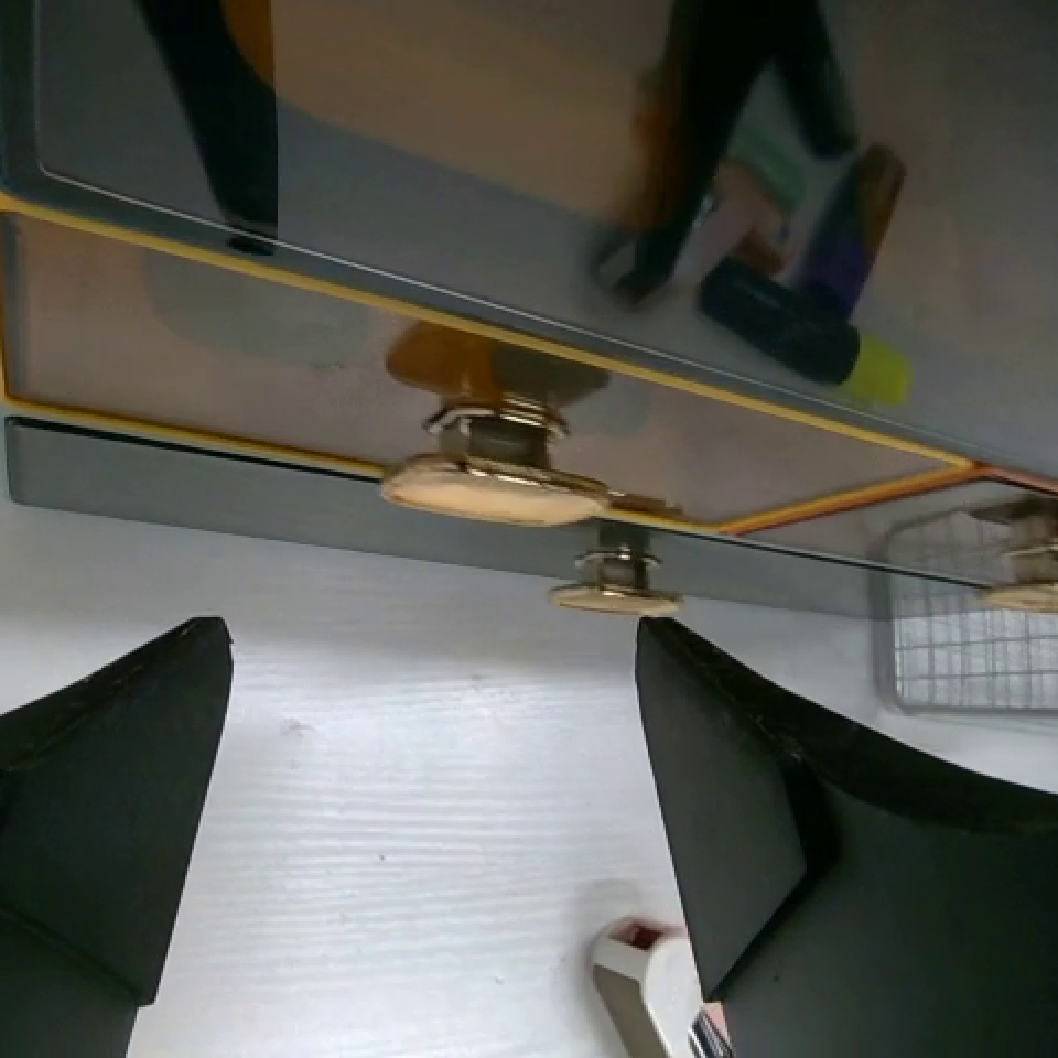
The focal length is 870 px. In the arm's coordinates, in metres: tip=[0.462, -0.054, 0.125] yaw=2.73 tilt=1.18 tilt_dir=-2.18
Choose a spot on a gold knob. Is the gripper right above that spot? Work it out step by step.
Gold knob: at (490, 477)
Where the gripper would land: (268, 684)
Gap right in the image ≈ 0.003 m
Gap up in the image ≈ 0.023 m
Image right, in the arm's axes = (cos(yaw), sin(yaw)) = (cos(2.73), sin(2.73)) = (-0.916, 0.400)
Image up, in the arm's axes = (-sin(yaw), cos(yaw)) = (-0.400, -0.916)
Move = gap right × image right + gap up × image up = 0.003 × (-0.916, 0.400) + 0.023 × (-0.400, -0.916) = (-0.012, -0.020) m
Target = tip + move = (0.462, -0.054) + (-0.012, -0.020) = (0.450, -0.074) m
Distance to move = √((-0.012)² + (-0.020)²) = 0.023 m
Lined up (within 0.02 m)? 0.023 ≥ 0.02, so no
